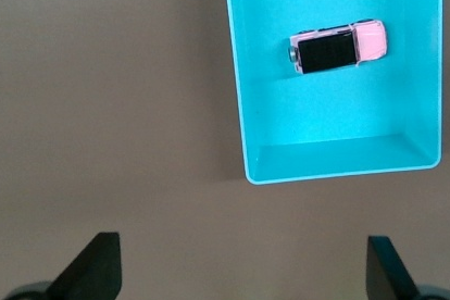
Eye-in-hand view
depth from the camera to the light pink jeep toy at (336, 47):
0.535 m
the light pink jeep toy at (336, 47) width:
0.050 m
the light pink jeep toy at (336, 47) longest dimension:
0.129 m
